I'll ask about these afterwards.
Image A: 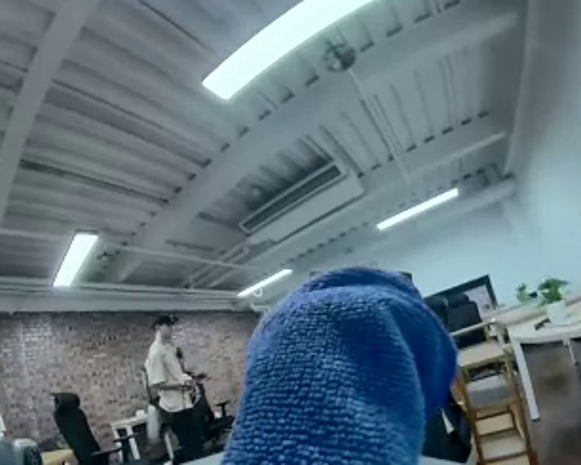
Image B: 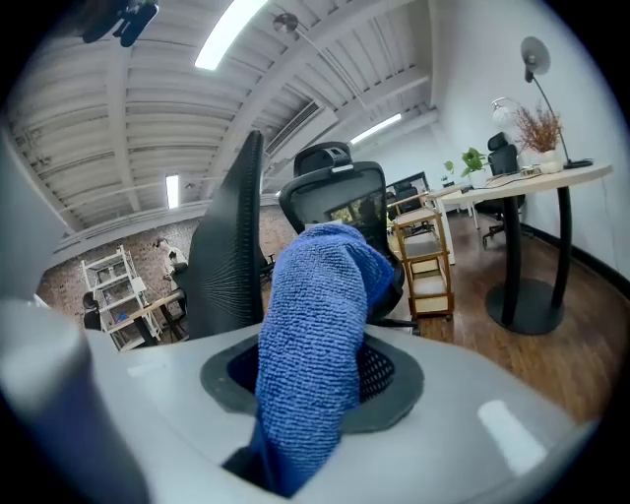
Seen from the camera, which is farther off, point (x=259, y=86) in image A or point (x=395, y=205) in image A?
point (x=395, y=205) in image A
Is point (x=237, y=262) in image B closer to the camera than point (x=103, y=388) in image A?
yes
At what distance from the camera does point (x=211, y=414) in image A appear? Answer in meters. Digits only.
3.22
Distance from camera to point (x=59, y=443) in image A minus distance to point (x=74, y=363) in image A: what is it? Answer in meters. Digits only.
-0.77
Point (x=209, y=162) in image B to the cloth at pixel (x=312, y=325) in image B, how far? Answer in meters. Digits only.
3.75
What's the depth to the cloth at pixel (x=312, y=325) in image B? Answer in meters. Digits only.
0.05
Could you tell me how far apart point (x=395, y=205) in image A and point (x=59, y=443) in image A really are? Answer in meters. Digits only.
6.04
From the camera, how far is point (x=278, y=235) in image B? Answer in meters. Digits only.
5.43
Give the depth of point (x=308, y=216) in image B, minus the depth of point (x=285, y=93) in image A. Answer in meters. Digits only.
-1.91
